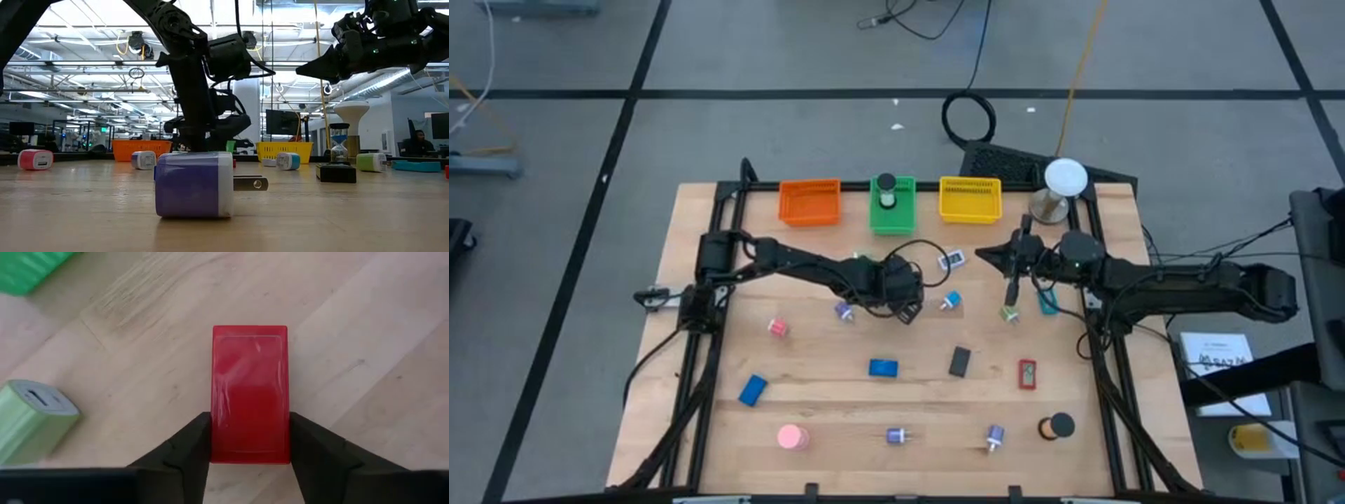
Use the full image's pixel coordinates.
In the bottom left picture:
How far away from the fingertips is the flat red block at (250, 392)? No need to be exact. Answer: About 2 cm straight-line.
